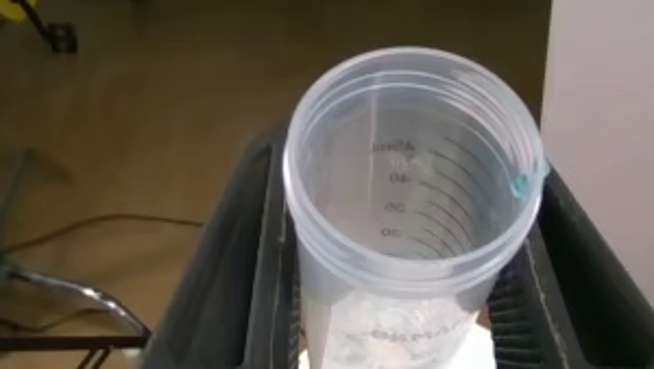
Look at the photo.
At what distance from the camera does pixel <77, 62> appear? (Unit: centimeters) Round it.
around 239 cm
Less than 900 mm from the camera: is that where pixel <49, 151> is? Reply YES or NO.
NO
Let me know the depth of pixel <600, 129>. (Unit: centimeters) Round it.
around 101 cm
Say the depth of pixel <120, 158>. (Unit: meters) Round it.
around 1.94 m
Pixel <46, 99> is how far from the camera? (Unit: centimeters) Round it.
around 223 cm
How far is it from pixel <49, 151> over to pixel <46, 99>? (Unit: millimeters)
around 305 mm
